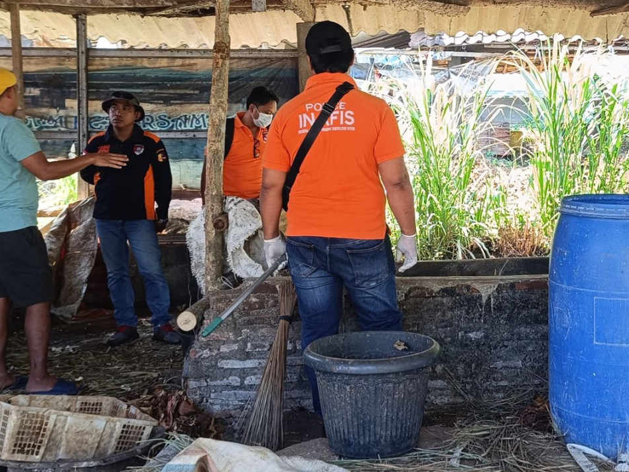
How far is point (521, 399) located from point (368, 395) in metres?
1.41

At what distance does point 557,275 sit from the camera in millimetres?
3078

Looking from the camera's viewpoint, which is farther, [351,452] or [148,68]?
[148,68]

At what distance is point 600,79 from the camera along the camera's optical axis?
191 inches

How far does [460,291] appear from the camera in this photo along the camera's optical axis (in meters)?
3.87

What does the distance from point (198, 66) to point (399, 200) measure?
4058 millimetres

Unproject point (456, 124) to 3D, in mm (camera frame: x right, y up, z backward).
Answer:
(967, 757, -4839)

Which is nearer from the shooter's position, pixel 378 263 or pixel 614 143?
pixel 378 263

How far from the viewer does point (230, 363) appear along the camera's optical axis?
3846 millimetres

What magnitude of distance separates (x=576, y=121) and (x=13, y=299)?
11.9 feet

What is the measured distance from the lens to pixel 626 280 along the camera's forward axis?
2.85 metres

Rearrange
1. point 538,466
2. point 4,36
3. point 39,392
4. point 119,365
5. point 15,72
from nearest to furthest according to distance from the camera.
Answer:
1. point 538,466
2. point 39,392
3. point 119,365
4. point 15,72
5. point 4,36

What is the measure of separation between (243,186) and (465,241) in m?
1.61

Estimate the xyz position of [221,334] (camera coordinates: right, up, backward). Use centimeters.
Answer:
(-50, -53, -382)

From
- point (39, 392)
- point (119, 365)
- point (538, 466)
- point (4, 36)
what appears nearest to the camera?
point (538, 466)

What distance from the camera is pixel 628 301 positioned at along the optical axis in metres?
2.85

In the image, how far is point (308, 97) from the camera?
310cm

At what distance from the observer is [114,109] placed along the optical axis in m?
5.07

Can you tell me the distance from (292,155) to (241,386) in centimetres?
141

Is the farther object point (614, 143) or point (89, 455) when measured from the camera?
point (614, 143)

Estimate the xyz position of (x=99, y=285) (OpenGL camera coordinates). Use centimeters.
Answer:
(-193, -44, -636)

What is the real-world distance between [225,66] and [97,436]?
6.80 ft

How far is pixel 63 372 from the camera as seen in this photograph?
185 inches
